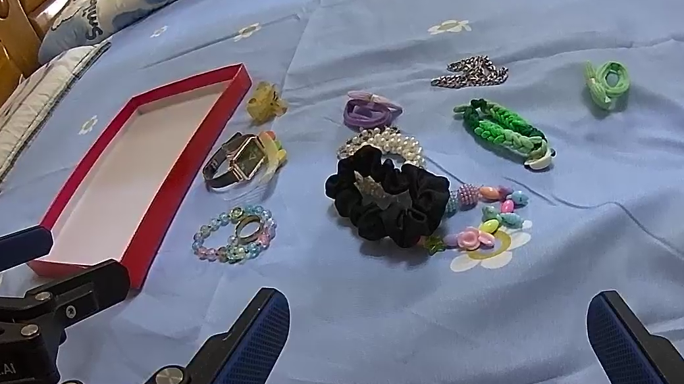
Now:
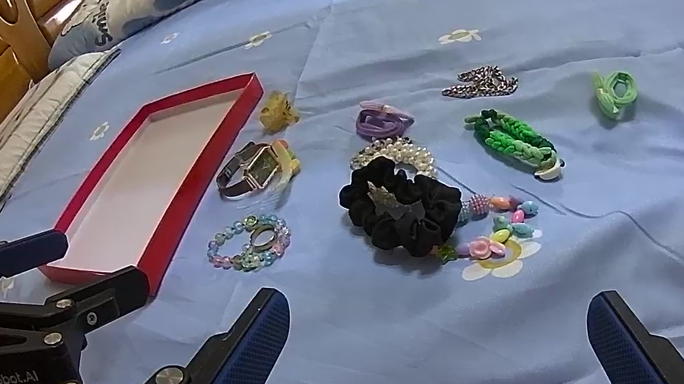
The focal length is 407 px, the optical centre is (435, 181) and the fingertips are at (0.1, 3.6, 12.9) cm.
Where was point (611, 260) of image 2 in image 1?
[604, 252]
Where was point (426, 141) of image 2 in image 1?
[414, 130]
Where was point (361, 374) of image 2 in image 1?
[350, 369]
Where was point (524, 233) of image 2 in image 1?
[514, 223]
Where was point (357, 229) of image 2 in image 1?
[343, 220]
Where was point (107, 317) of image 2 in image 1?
[87, 311]
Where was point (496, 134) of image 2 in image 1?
[485, 123]
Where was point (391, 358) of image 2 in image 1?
[380, 352]
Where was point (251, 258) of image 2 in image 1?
[236, 249]
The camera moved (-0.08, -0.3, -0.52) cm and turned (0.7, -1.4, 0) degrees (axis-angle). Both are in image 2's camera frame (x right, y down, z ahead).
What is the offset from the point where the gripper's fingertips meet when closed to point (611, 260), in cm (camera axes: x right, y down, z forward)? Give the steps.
Match in image 1: (604, 252)
Lens distortion: too large to triangulate
Depth by eye ≈ 20.8 cm
Right of the camera ≈ 9.8 cm
Down from the camera ≈ 4.4 cm
From the fingertips = (right, down, depth) − fingertips = (9.8, 4.4, 20.8) − (0.1, 3.6, 12.9) = (9.7, 0.8, 7.9) cm
Is that point where the fingertips would close? no
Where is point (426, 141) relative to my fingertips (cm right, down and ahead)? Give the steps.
Match in image 1: (414, 130)
Lens distortion: small
With the camera's turn undone = (414, 130) rotated by (-0.7, 1.4, 0) degrees = (424, 135)
Shift in y = 135 − 141 = -6 px, too small to triangulate
Depth by eye ≈ 32.9 cm
Right of the camera = (x − centre x) × depth / focal length = (426 − 435) × 32.9 / 407 = -0.7 cm
Down from the camera = (y − centre y) × depth / focal length = (141 − 181) × 32.9 / 407 = -3.2 cm
From the fingertips = (right, down, depth) − fingertips = (-0.7, -3.2, 32.9) − (0.1, 3.6, 12.9) = (-0.8, -6.8, 20.0) cm
Is that point where the fingertips would close? no
